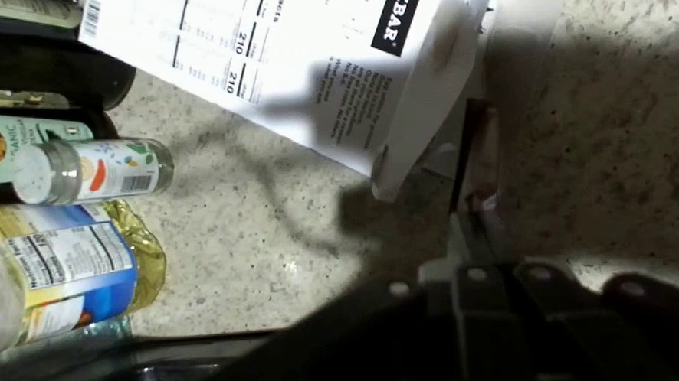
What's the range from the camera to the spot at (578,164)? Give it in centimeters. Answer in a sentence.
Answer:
Along the camera's viewing axis, the spot at (578,164) is 30.4cm out.
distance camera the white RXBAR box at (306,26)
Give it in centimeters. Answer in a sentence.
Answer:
The z-distance from the camera to the white RXBAR box at (306,26) is 31.6cm.
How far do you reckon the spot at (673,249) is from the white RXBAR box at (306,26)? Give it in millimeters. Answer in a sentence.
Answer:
A string stretched from the spot at (673,249) to the white RXBAR box at (306,26) would measure 231mm.
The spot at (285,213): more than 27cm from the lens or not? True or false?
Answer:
True.
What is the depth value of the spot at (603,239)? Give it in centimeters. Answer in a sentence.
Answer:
The distance between the lens and the spot at (603,239) is 30.2cm.
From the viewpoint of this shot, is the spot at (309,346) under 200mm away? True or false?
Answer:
True.
